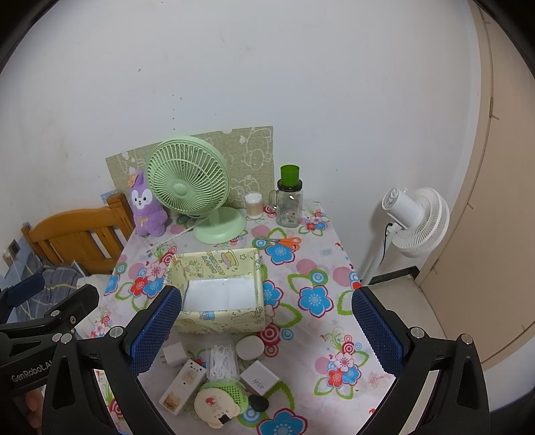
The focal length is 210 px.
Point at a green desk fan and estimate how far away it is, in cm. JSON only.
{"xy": [186, 172], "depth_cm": 41.3}
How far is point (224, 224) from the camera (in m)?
0.647
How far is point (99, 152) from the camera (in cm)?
52.6
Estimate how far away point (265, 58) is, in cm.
44.2
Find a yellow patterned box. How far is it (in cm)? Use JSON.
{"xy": [220, 284], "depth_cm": 48.5}
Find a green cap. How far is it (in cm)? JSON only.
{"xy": [288, 171], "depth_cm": 54.3}
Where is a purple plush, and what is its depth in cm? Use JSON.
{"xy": [149, 213], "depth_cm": 60.7}
